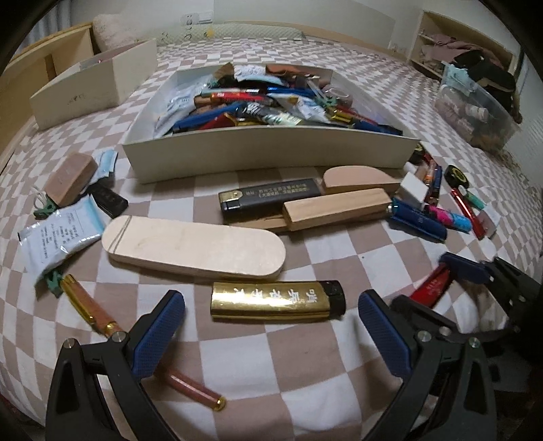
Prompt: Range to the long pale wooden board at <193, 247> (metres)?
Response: 0.124 metres

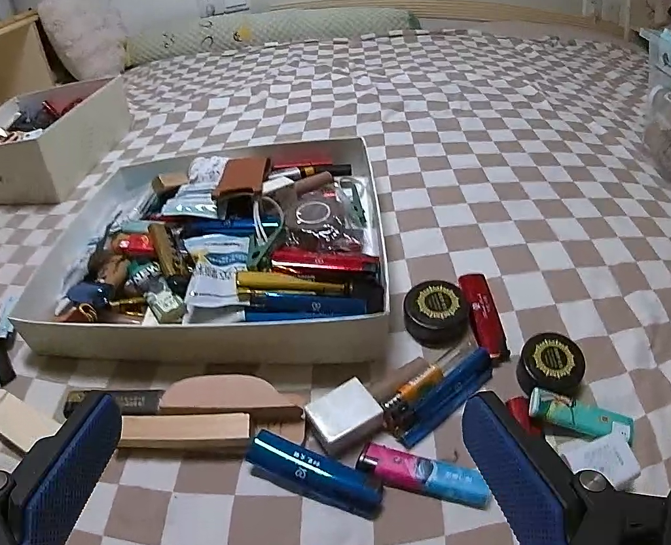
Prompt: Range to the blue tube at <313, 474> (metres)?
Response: 0.200 metres

